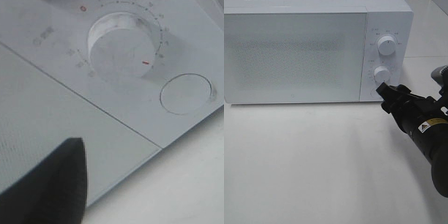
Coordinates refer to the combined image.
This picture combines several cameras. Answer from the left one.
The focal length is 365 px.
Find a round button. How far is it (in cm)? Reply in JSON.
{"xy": [185, 93], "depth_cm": 24.3}
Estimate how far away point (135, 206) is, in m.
0.282
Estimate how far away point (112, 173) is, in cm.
27.9
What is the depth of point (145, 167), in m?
0.299
